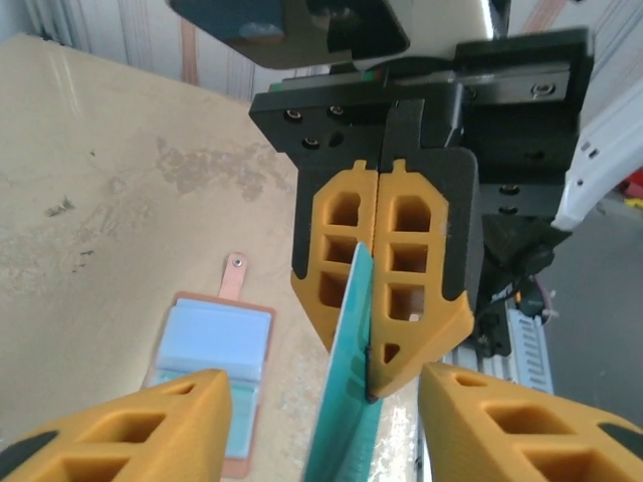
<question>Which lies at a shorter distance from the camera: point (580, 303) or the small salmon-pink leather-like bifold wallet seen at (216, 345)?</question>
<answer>Comparing point (580, 303) and the small salmon-pink leather-like bifold wallet seen at (216, 345), the smaller distance from the camera belongs to the small salmon-pink leather-like bifold wallet seen at (216, 345).</answer>
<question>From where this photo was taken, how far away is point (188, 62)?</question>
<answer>The estimated depth of point (188, 62) from the camera is 70.5 centimeters.</answer>
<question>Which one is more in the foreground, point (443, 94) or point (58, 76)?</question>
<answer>Of point (58, 76) and point (443, 94), the one nearer the lens is point (443, 94).</answer>
